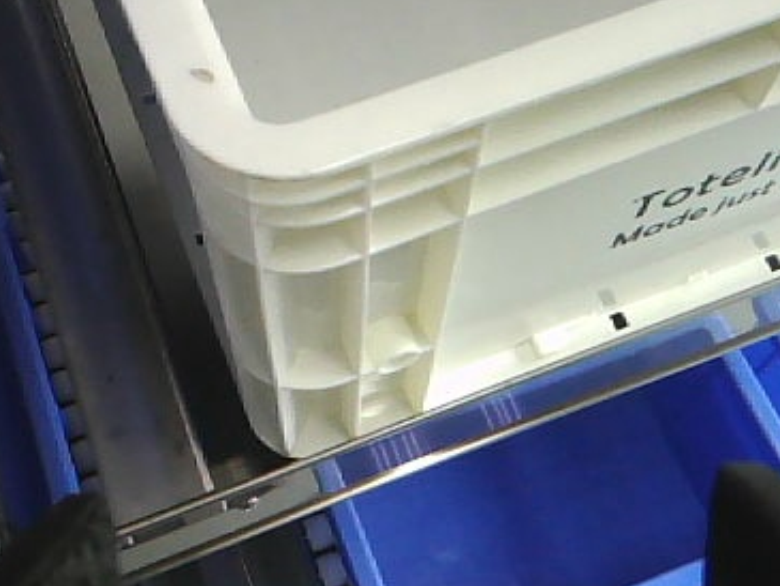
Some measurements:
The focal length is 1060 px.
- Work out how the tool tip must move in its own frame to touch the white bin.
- Right by 1 in / up by 1 in / forward by 5 in.
